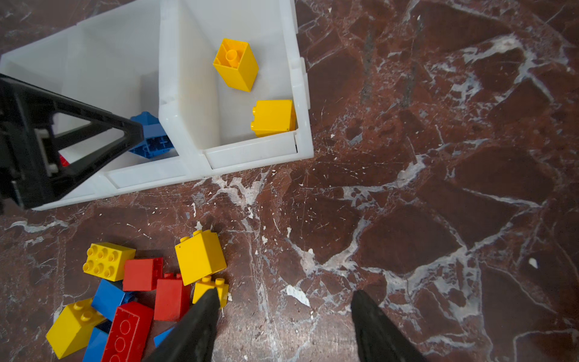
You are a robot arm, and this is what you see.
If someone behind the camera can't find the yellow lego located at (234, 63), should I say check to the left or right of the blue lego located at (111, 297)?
Right.
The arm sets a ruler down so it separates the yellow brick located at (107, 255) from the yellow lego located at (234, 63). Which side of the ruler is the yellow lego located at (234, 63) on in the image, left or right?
Right.
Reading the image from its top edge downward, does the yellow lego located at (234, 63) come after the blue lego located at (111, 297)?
No.
